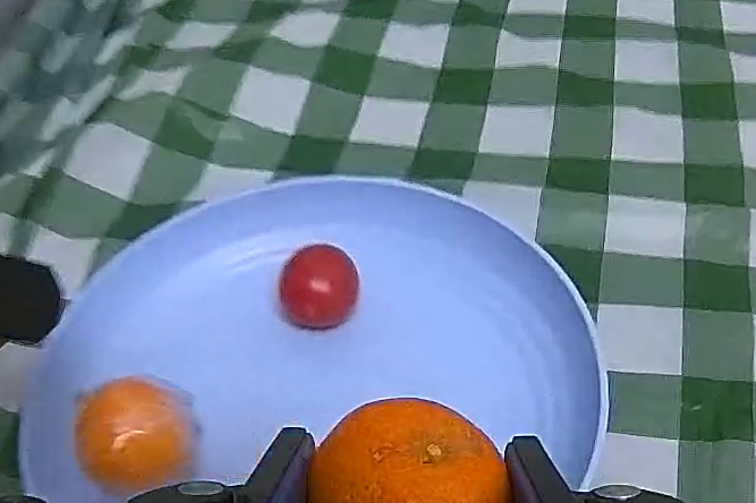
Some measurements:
> Which side of the frame, right or left, would you cut away to lose the cherry tomato at pixel <317, 286> while keeping the small wrapped orange fruit at pixel <133, 433>?
right
> When shrinking the frame from the left edge only, which survives the crop longest, the small wrapped orange fruit at pixel <133, 433> or the cherry tomato at pixel <317, 286>?
the cherry tomato
